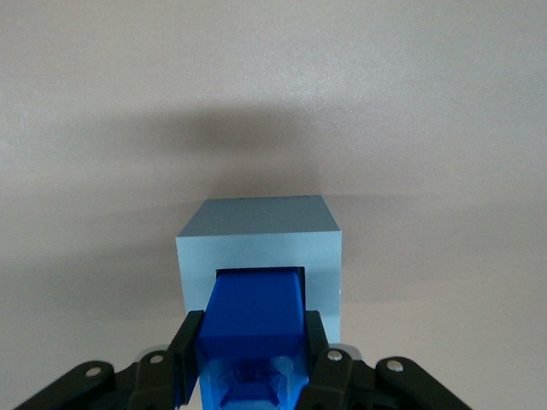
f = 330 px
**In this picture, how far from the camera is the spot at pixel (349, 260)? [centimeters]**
27.1 cm

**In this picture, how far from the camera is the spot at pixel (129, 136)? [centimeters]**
24.4 cm

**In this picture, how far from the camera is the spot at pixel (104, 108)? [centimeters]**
23.9 cm

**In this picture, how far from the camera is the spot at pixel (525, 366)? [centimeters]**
30.0 cm

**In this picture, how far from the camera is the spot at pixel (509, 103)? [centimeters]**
23.9 cm

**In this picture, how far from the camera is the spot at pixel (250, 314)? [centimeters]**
14.7 cm

